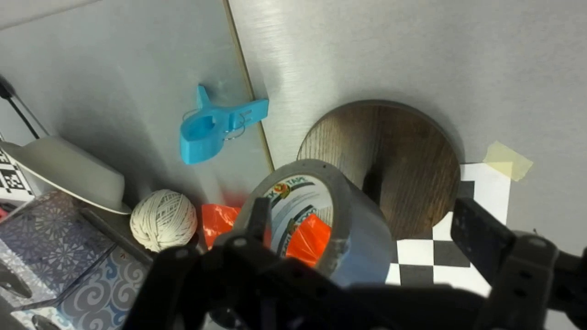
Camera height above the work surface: 32 cm
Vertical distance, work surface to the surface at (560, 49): 0 cm
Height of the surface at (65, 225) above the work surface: 7 cm
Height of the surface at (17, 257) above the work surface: 13 cm
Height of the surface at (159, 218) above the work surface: 6 cm
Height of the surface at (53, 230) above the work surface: 8 cm
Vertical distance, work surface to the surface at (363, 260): 17 cm
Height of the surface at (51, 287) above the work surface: 13 cm
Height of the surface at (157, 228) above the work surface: 7 cm
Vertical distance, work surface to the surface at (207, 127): 8 cm
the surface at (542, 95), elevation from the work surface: 0 cm
